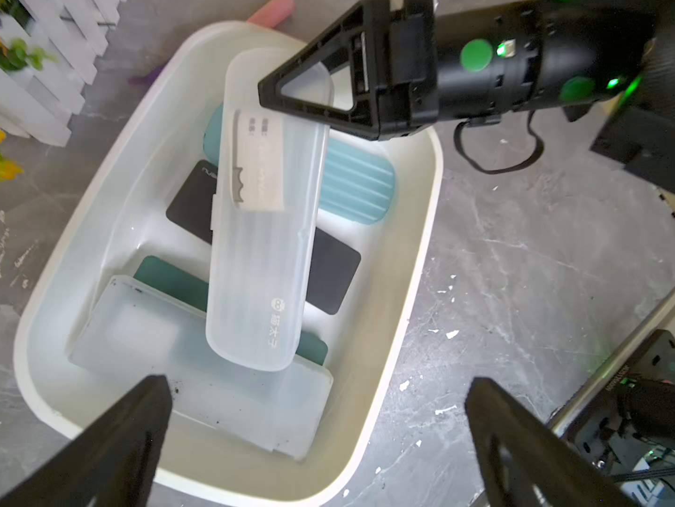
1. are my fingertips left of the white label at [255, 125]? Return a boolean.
false
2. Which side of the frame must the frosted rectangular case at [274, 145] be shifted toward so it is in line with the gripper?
right
